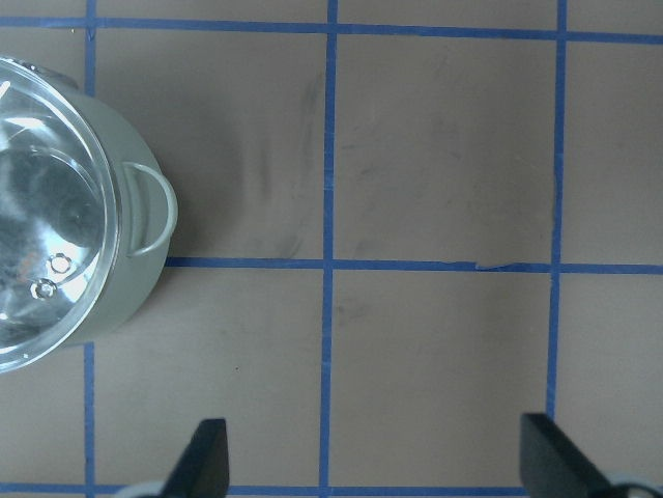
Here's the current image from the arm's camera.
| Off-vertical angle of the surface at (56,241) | 76° |
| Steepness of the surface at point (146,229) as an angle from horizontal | 80° |
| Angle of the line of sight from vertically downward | 3° |
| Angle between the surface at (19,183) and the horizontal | 9° |
